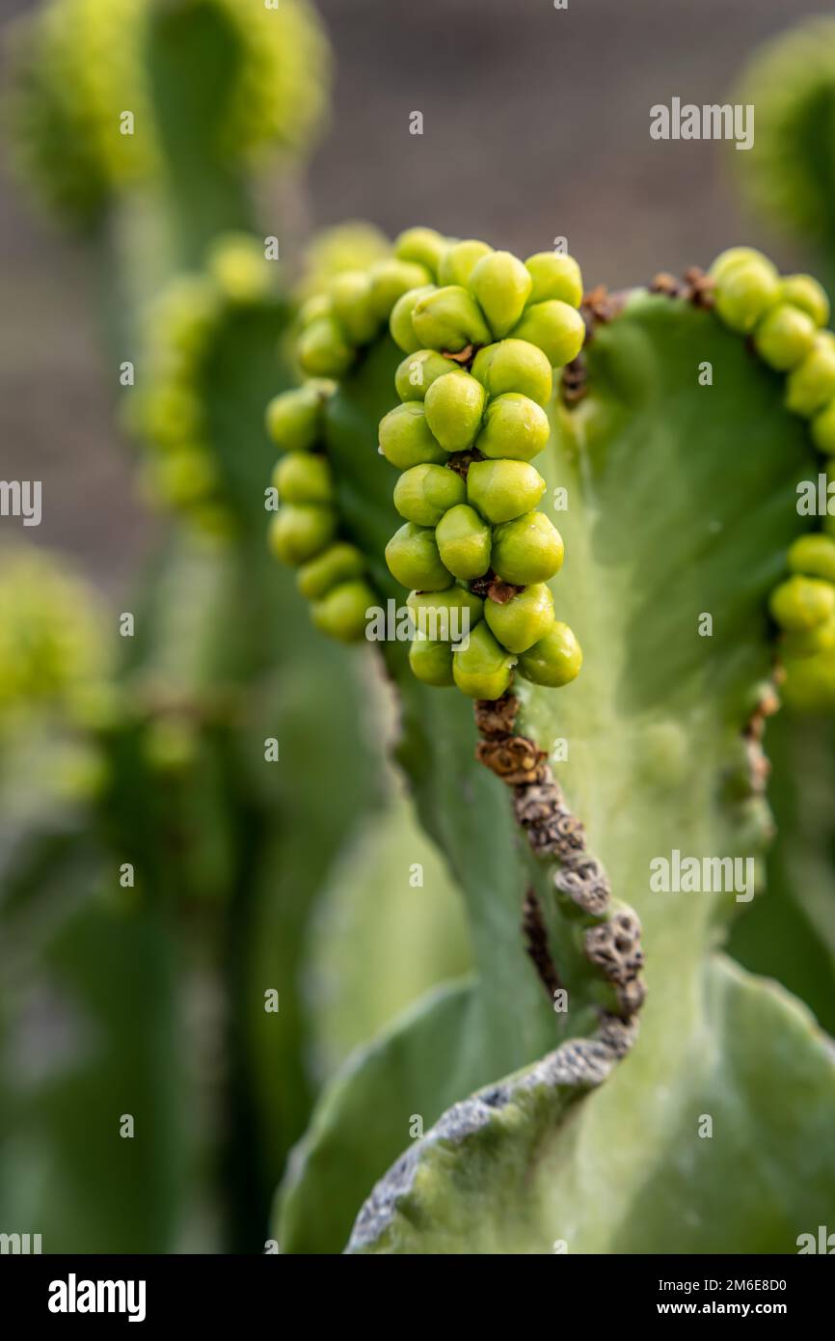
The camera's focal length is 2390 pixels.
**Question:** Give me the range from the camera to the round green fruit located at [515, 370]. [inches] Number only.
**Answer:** 9.7

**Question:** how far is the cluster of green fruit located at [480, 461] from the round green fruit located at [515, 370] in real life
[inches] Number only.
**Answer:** 0.4

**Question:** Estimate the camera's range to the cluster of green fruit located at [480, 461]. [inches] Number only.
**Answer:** 9.8

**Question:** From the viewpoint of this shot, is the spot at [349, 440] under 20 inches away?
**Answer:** yep

